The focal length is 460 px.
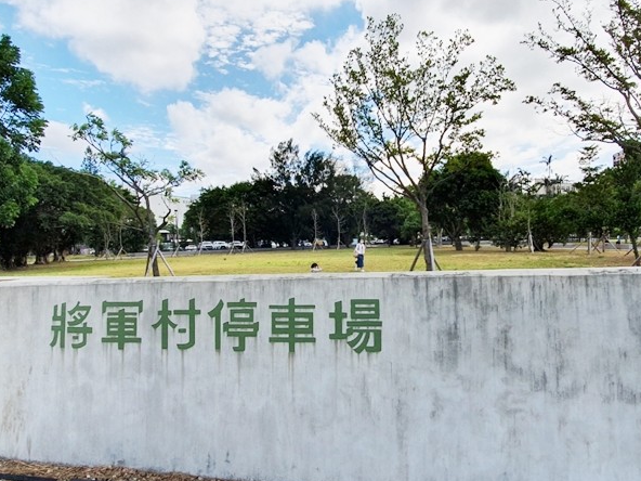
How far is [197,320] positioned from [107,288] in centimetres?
72

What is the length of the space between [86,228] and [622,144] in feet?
113

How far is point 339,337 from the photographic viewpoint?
110 inches

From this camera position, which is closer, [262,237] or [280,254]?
[280,254]

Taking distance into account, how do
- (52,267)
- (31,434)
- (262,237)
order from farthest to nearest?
(262,237) → (52,267) → (31,434)

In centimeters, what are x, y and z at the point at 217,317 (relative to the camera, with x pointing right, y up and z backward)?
(-66, -51, -306)

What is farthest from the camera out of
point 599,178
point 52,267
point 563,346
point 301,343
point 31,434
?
point 52,267

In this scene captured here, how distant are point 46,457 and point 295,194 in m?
48.3

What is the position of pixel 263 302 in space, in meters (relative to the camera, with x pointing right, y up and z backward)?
(-0.35, -0.41, -2.99)

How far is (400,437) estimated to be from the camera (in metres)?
2.64

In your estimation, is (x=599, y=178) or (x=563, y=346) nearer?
(x=563, y=346)

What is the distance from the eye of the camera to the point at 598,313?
7.80 feet

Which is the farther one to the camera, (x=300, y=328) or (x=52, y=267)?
(x=52, y=267)

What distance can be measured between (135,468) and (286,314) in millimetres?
1480

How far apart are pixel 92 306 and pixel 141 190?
18.7 m

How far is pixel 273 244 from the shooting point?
5925 cm

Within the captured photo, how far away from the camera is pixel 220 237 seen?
64.8 m

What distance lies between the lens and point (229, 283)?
10.1 ft

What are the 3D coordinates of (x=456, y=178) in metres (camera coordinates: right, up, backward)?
(10.36, 4.60, -34.24)

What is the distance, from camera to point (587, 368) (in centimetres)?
237

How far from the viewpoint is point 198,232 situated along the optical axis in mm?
56185

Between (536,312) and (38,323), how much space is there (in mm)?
3344

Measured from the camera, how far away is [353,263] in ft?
75.5
